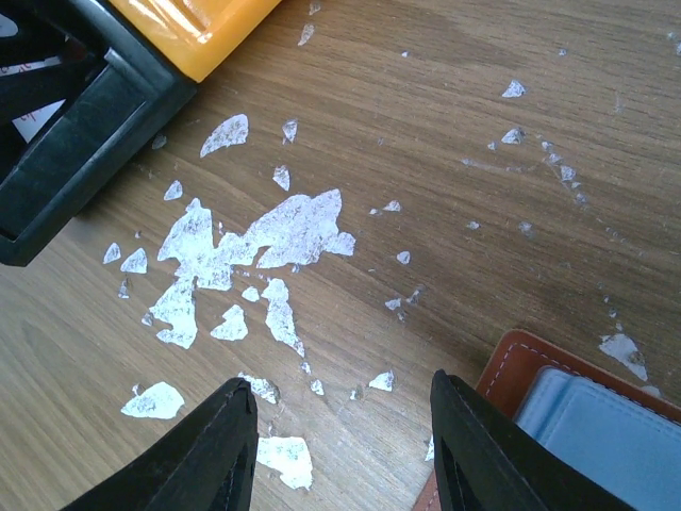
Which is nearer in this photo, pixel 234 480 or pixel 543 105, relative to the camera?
pixel 234 480

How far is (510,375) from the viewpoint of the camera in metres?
0.118

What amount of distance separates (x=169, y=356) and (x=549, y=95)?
17.4 centimetres

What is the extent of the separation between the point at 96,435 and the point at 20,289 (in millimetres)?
98

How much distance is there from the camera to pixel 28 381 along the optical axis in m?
0.219

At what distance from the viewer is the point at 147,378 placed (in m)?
0.183

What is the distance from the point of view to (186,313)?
0.177 metres

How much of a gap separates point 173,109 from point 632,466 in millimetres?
178

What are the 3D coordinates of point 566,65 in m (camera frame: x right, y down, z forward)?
(0.068, -0.058, 0.125)

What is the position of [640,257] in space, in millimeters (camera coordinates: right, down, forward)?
(82, 0, 113)

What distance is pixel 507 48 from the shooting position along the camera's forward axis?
13.3 cm

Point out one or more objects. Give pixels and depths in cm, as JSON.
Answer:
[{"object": "light blue card", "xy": [600, 426], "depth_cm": 10.5}]

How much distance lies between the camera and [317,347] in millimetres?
151

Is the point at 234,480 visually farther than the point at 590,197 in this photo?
No

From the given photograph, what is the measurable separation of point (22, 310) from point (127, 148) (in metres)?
0.136

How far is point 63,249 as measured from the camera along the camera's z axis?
21.6cm

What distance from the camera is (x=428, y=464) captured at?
131mm

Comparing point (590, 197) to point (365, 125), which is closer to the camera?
point (590, 197)
